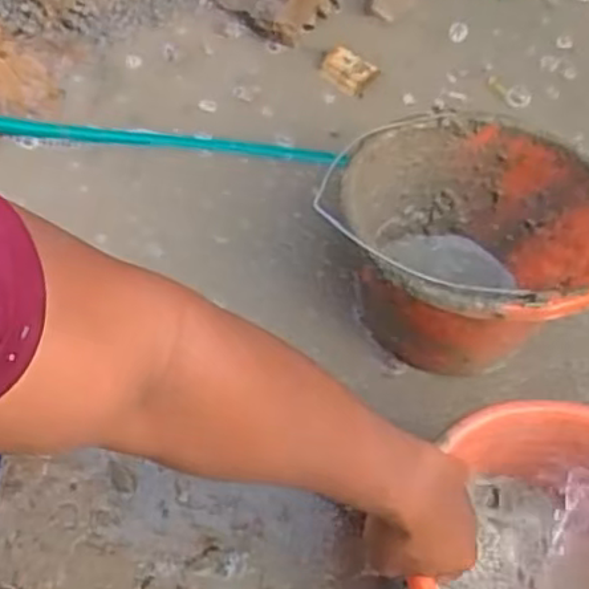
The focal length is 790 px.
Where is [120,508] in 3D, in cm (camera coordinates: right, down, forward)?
(-16.0, 19.5, 69.6)

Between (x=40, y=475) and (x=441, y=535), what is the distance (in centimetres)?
36.1

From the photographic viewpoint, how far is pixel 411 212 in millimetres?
840

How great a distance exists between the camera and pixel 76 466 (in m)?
0.701

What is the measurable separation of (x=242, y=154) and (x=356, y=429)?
524 mm

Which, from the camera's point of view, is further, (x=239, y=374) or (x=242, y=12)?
(x=242, y=12)

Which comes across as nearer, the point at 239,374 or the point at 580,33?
the point at 239,374

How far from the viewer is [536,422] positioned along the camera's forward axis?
0.631m

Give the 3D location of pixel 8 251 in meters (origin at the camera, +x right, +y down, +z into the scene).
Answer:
(-0.100, -0.015, 0.262)

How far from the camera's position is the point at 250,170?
2.809ft

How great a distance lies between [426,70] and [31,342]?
0.786 metres

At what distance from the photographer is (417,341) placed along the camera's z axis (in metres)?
0.760

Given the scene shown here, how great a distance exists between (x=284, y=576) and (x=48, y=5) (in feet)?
2.304

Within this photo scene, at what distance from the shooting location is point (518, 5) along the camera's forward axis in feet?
3.344

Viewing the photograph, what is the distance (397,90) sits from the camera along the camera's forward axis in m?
0.946

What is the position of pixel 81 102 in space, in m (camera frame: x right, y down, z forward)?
(-0.253, -0.226, 0.904)

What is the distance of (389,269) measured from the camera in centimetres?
65.9

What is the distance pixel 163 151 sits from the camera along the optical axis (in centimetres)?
86.5

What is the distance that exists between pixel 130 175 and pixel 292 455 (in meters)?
0.521

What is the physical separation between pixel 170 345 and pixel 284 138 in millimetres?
601
